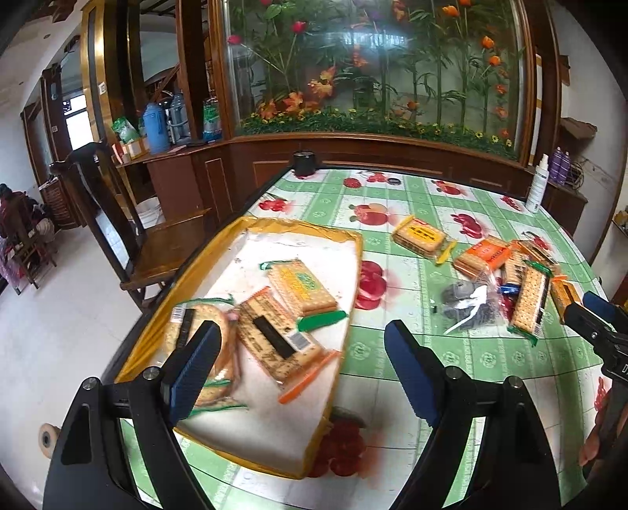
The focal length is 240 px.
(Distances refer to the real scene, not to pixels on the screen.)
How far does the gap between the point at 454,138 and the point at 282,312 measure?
53.32 inches

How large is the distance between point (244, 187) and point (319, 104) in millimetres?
691

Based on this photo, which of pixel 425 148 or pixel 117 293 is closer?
pixel 425 148

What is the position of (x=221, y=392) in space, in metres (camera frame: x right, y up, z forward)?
(-0.071, -0.117, 0.179)

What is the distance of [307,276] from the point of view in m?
0.286

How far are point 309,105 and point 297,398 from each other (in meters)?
1.321

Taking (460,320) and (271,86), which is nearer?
(460,320)

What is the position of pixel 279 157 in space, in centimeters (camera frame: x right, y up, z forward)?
(-12.8, 56.8, 129.3)

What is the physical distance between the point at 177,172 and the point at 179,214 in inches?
12.53

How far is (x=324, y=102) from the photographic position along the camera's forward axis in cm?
109.8

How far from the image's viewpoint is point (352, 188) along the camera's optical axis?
0.532 meters

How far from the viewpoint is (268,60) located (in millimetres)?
997

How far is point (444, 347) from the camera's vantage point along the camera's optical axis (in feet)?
0.704

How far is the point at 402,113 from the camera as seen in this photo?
104.4 cm

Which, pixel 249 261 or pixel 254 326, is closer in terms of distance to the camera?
pixel 254 326

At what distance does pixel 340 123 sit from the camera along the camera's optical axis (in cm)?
115.7

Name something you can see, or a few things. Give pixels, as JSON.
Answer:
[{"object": "round-biscuit pack", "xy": [223, 354]}]

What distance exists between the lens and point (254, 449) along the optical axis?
0.149 m
